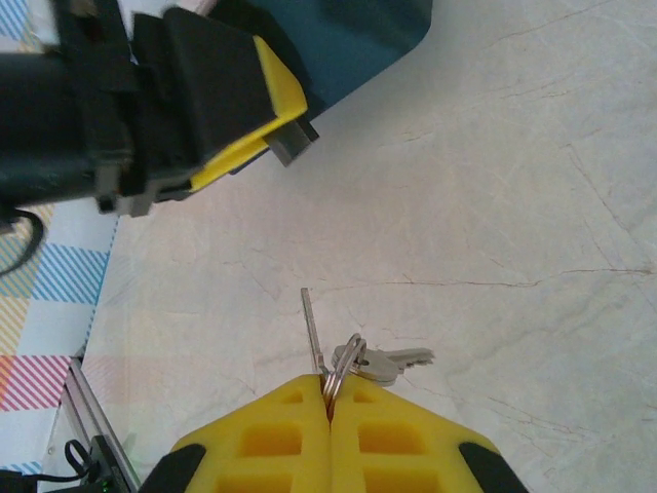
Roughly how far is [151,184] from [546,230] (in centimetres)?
15.9

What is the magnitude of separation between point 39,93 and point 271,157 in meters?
0.204

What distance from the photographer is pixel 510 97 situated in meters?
0.187

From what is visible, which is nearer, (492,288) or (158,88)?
(158,88)

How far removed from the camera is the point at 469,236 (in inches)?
7.44

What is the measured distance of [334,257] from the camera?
25.2 cm

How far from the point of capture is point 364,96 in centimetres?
26.0

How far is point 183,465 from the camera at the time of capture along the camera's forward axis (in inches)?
2.29

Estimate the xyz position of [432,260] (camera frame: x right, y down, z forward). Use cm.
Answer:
(5.4, 0.6, 20.1)

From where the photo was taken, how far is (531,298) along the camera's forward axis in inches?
6.46

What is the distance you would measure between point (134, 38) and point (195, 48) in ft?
0.071

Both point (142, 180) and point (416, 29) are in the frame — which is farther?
point (416, 29)

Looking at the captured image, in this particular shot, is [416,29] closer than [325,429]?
No

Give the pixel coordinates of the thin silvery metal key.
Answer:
(311, 328)

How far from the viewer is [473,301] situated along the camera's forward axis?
0.595ft

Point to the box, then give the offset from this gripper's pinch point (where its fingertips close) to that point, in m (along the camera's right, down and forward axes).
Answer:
[353,32], offset (0.013, -0.138, 0.098)

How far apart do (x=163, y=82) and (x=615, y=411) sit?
0.656 feet

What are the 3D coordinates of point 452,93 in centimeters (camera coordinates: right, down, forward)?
(6.8, -8.1, 21.1)

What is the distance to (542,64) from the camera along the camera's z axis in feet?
0.587
